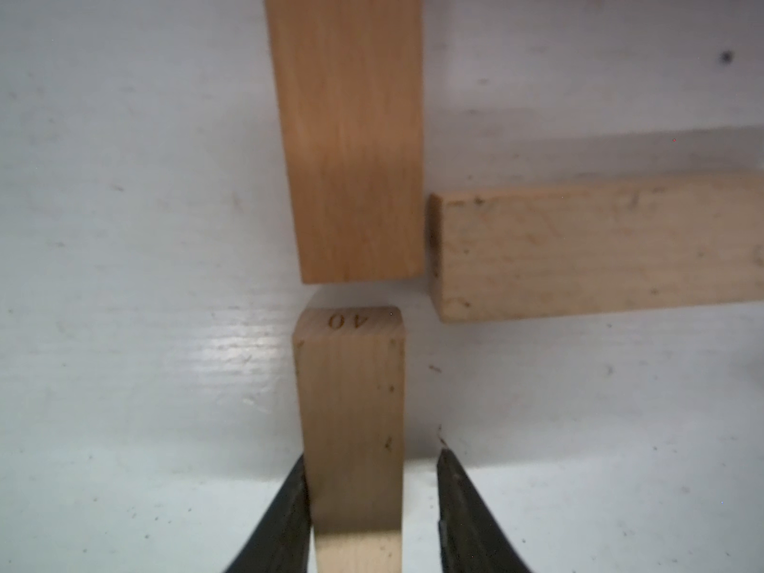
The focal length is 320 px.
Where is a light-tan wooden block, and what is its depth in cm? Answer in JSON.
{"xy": [676, 239], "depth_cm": 5.8}
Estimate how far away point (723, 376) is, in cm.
8.6
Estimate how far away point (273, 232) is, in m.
0.07
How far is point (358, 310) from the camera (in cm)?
7.4
